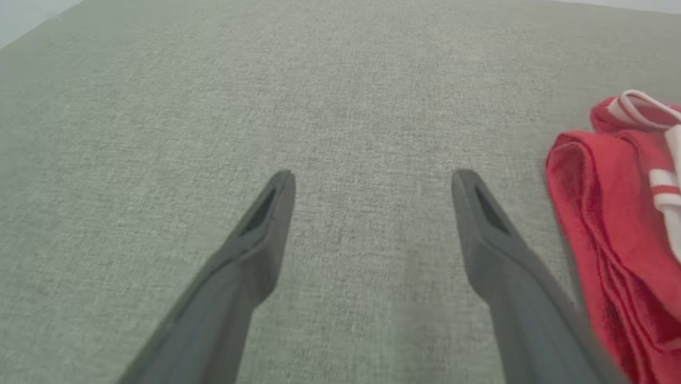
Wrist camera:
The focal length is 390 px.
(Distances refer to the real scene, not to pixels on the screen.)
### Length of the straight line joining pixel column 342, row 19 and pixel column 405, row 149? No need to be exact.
Approx. 16 centimetres.

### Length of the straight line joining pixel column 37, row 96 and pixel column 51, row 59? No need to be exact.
Approx. 5 centimetres.

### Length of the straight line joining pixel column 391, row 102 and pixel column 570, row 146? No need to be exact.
Approx. 10 centimetres.

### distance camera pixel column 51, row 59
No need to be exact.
Approx. 29 centimetres.

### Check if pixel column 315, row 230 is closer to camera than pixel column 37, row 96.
Yes.

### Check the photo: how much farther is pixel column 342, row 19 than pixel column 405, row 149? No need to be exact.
Approx. 11 centimetres.

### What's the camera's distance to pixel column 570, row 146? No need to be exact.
Approx. 17 centimetres.

